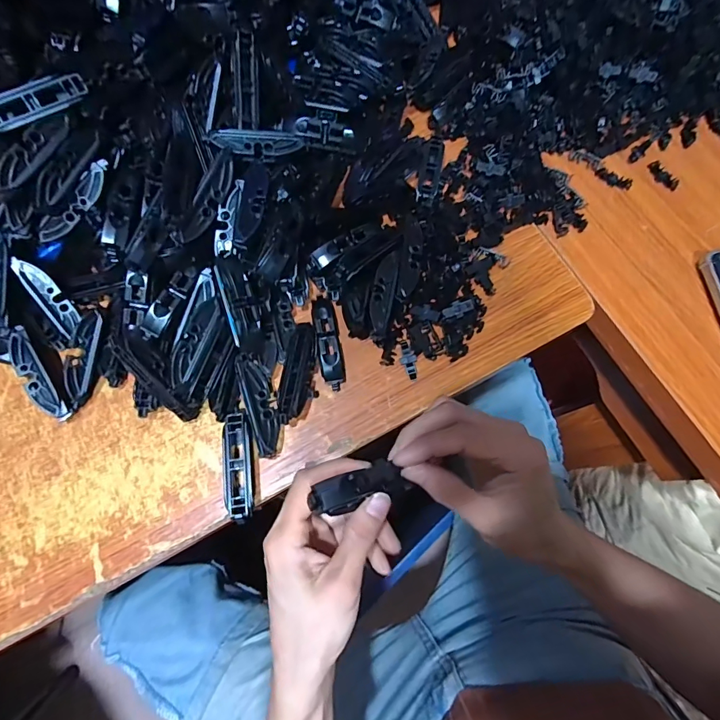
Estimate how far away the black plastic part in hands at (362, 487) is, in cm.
23.5
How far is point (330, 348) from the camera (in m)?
0.33
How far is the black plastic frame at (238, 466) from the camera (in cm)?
31.1
